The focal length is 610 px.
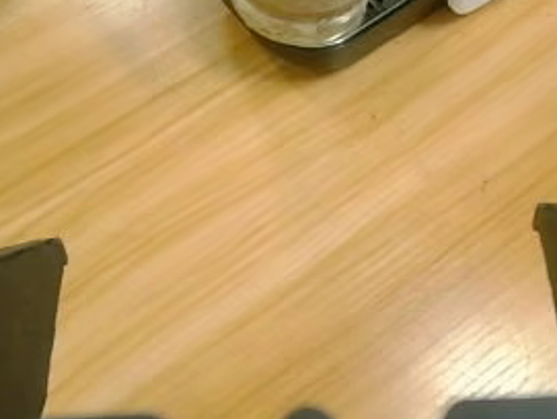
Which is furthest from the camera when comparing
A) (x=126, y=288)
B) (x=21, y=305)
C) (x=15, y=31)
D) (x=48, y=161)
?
(x=15, y=31)

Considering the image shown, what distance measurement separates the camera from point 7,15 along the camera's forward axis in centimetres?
31.4

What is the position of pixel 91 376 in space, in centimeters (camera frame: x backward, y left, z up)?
(-24.1, 7.5, -6.7)

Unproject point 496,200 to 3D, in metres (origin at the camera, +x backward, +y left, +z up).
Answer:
(-0.284, -0.102, 0.004)

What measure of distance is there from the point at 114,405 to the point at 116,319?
3.5 centimetres

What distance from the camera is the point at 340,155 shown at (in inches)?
11.41

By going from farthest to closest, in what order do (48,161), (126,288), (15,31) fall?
(15,31)
(48,161)
(126,288)

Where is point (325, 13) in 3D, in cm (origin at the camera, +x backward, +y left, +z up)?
(-27.4, -2.1, 8.3)

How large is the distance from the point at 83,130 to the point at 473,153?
0.18 m

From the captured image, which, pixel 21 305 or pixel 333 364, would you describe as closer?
pixel 21 305

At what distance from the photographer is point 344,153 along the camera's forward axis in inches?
11.44

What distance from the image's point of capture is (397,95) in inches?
12.04

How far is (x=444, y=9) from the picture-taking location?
0.33m

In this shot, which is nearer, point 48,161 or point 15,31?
point 48,161

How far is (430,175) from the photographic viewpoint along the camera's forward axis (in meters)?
0.29

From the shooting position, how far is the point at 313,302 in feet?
0.85

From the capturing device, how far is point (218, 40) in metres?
0.31

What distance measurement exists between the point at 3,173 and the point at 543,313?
24.6 cm

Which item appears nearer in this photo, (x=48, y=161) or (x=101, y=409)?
(x=101, y=409)

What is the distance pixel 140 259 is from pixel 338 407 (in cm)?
10.4

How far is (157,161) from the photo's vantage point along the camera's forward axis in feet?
0.93

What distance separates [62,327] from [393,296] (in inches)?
5.49

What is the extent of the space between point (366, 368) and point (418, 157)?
0.10m
